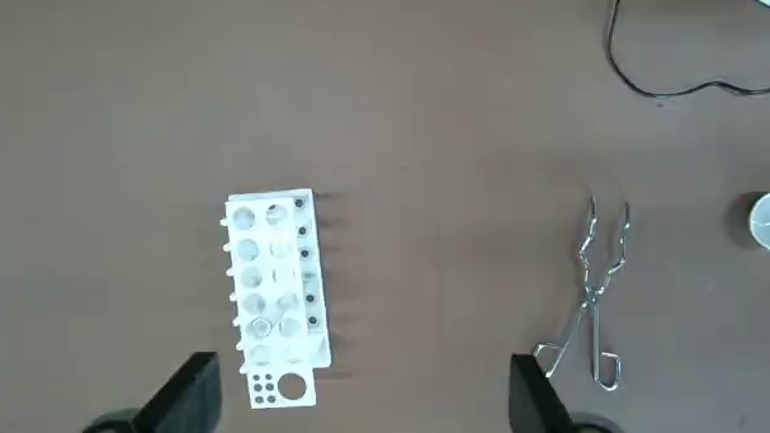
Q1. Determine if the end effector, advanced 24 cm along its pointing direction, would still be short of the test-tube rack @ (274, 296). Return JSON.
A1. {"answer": true}

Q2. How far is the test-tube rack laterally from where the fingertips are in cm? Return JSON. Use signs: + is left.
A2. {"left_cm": 12.0}

